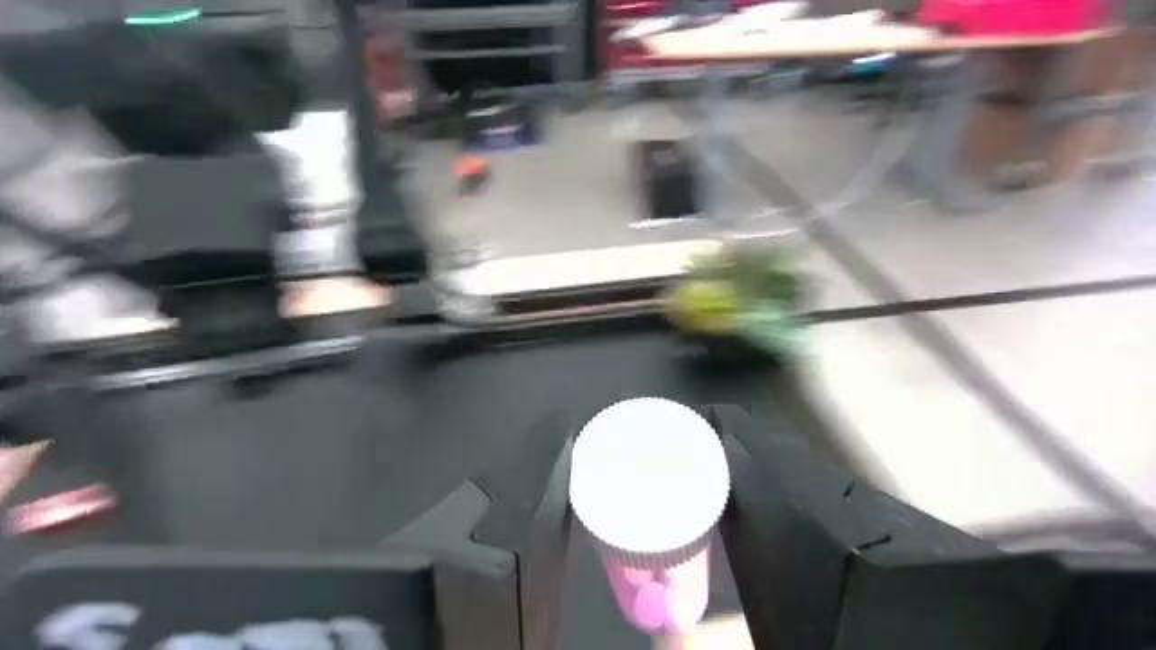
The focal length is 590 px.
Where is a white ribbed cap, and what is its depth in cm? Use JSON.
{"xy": [647, 468], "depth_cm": 10.0}
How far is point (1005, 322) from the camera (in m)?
2.06
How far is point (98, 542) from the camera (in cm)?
44.3
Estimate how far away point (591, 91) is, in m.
4.40
